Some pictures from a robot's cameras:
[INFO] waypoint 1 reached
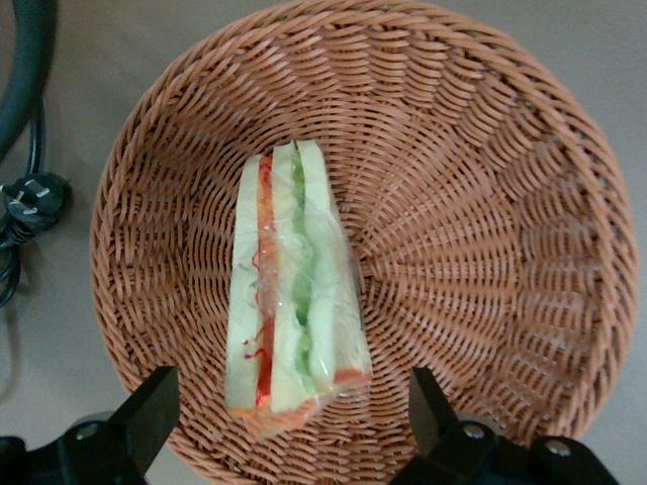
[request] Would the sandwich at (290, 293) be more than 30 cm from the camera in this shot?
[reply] no
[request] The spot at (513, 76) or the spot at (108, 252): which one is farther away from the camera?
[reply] spot at (108, 252)
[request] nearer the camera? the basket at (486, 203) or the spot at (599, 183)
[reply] spot at (599, 183)
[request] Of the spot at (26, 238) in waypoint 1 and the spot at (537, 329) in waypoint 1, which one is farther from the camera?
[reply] spot at (26, 238) in waypoint 1
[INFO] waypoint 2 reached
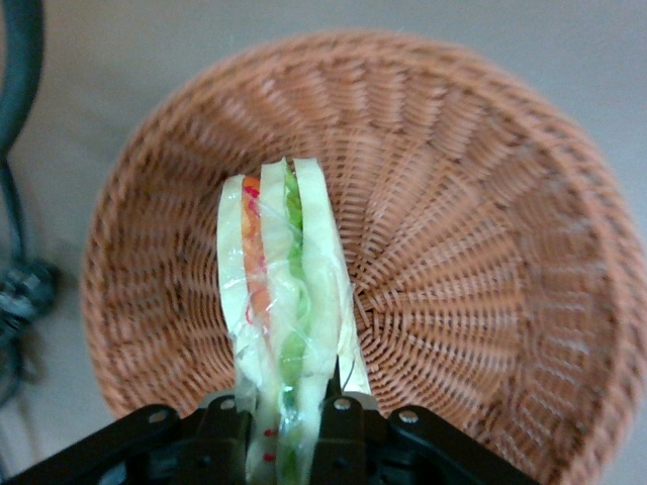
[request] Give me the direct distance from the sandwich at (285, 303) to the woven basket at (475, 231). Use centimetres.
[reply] 12.9
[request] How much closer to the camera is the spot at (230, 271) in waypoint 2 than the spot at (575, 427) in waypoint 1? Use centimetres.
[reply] 3.8
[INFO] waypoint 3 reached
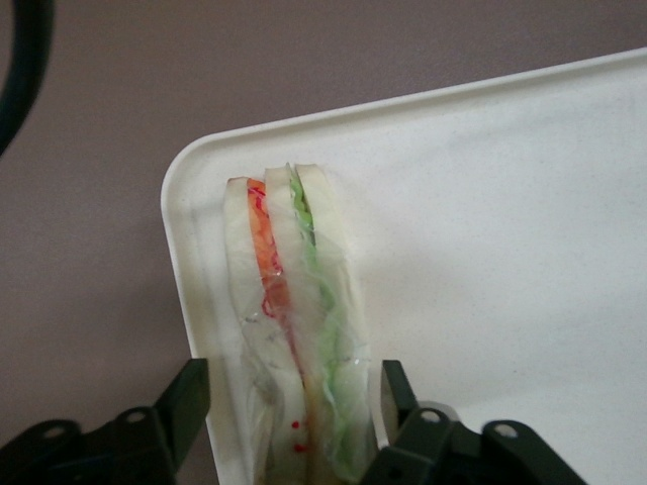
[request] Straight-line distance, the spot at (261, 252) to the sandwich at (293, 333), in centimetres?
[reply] 3.8
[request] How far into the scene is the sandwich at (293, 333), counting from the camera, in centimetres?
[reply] 14.2
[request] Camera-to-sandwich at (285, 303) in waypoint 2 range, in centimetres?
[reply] 14.1
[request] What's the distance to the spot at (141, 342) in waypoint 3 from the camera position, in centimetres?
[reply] 21.8
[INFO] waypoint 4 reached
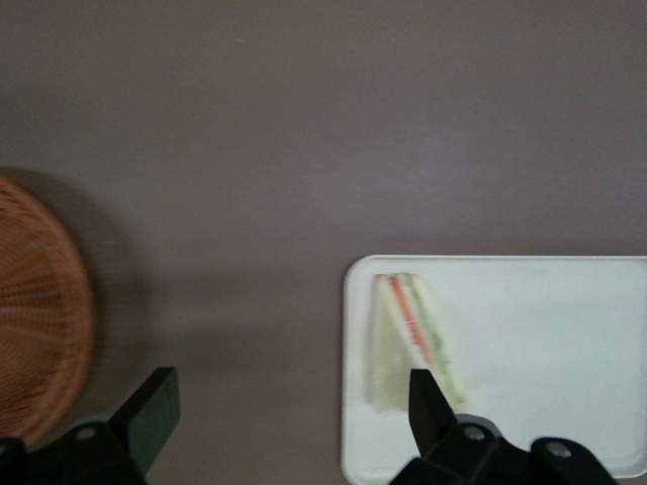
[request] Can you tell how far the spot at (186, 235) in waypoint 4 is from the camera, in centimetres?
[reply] 41.2
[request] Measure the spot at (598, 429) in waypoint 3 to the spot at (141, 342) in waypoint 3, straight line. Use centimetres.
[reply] 24.8
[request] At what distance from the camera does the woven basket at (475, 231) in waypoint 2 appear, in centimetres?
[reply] 22.0
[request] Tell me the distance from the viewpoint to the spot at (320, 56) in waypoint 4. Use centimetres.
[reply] 41.2
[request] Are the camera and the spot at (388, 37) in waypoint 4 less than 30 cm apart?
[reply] no
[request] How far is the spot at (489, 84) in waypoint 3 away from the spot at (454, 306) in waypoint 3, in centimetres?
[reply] 11.0
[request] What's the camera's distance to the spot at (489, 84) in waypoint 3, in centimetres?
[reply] 18.7
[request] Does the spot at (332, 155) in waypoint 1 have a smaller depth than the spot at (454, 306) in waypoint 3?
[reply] no
